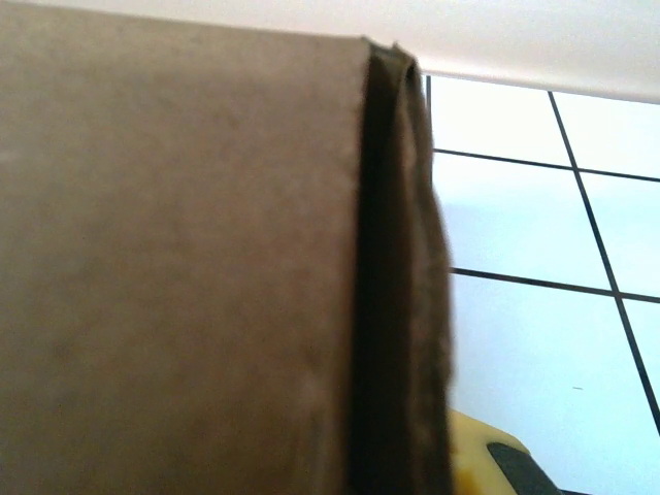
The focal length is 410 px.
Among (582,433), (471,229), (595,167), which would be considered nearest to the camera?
(582,433)

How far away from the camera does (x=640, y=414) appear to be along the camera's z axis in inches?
6.92

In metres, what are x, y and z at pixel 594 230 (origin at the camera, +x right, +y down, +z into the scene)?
(0.158, -0.013, 0.241)

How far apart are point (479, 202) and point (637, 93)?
0.724ft

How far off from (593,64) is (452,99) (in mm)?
137

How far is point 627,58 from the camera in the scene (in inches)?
13.23

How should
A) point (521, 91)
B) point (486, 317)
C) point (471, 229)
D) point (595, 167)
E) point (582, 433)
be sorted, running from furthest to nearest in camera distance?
point (521, 91) → point (595, 167) → point (471, 229) → point (486, 317) → point (582, 433)

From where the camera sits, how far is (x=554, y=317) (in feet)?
0.667

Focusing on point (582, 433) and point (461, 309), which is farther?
point (461, 309)

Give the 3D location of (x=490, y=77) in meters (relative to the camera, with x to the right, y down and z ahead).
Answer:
(0.138, -0.149, 0.347)

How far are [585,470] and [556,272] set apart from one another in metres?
0.099

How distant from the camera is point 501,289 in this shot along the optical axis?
0.212 metres

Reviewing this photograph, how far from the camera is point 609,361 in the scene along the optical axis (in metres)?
0.190

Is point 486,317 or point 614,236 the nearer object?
point 486,317

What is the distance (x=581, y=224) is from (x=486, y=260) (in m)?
0.072

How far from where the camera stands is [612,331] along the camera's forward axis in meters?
0.200

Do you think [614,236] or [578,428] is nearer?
[578,428]

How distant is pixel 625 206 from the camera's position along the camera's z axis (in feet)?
0.833

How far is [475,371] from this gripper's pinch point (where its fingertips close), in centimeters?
11.3

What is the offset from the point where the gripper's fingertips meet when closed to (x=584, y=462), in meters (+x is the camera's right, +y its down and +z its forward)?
(0.101, 0.051, 0.070)

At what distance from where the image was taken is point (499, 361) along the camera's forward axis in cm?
18.8

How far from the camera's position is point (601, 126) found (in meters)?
0.305

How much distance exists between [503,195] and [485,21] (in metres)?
0.173

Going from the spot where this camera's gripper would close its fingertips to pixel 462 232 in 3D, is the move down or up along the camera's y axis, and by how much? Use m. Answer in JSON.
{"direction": "up", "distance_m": 0.046}

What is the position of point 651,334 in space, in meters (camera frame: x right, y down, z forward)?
(0.159, 0.041, 0.200)

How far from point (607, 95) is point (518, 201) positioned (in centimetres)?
17.6
